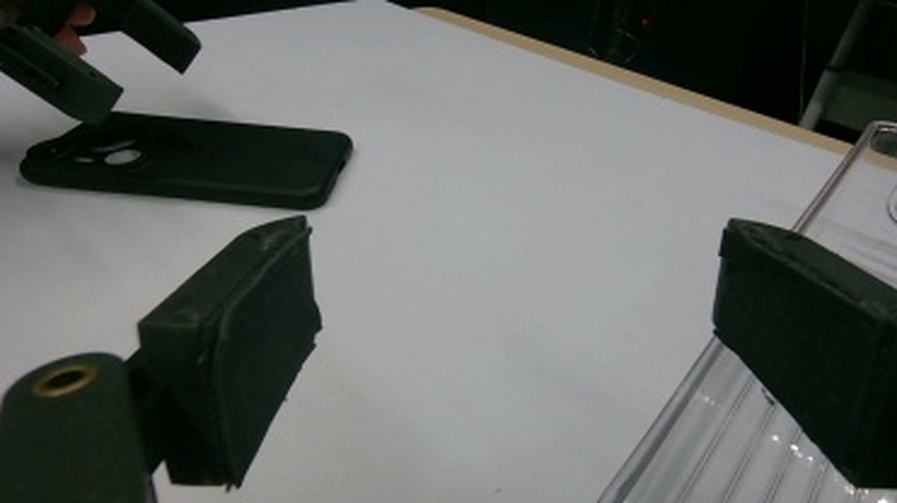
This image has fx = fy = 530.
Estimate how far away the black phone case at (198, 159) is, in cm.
29.4
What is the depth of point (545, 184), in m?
0.318
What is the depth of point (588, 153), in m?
0.355
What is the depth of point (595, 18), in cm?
177.2
